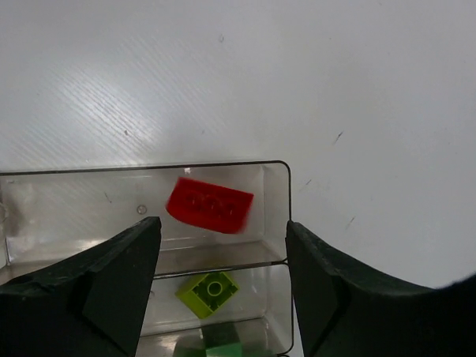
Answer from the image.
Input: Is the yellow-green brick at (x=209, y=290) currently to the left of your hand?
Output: Yes.
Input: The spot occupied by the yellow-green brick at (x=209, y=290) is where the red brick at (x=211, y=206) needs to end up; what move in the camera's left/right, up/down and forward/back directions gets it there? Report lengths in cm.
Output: left: 0; down: 7; forward: 2
